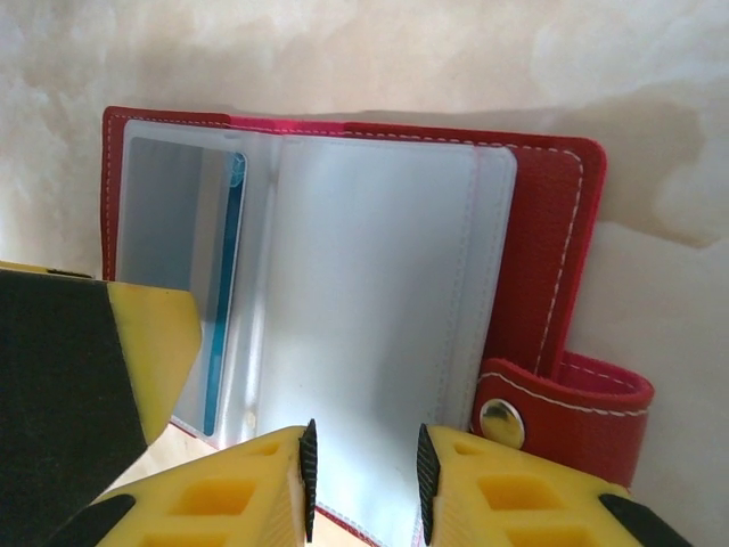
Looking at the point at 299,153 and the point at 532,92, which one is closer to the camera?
the point at 532,92

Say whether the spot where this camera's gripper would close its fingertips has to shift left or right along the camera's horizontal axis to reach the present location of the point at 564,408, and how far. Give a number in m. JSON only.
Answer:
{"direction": "right", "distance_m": 0.035}

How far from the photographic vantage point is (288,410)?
124 millimetres

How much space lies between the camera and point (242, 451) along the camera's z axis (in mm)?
77

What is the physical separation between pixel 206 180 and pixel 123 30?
8.0cm

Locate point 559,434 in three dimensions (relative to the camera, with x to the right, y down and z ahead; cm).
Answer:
(3.5, 2.8, 7.9)

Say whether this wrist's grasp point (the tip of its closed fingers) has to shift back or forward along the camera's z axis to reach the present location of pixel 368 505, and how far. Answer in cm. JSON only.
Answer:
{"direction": "forward", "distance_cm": 1.9}

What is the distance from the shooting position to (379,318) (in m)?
0.10

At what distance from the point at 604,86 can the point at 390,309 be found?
62 millimetres

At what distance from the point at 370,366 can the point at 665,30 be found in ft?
0.29

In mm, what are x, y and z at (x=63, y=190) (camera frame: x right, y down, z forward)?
(-130, -38, 192)

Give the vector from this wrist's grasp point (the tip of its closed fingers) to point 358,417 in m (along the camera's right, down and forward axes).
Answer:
(-0.002, -0.001, 0.018)

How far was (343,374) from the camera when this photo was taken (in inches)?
4.42

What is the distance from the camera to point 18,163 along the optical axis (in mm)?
211

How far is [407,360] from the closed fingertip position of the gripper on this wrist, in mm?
21

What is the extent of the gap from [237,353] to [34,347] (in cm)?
5.9

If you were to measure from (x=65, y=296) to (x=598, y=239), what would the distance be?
100mm

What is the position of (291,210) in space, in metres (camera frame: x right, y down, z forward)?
(-0.019, -0.018, 0.116)

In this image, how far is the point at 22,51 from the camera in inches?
7.89

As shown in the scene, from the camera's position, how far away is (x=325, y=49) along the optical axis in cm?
11.7

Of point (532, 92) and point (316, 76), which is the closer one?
point (532, 92)

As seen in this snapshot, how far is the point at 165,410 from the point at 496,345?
72 millimetres

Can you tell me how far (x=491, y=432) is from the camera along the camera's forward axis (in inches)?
3.53

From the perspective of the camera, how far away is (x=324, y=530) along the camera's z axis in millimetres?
130

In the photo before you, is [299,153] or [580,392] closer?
[580,392]
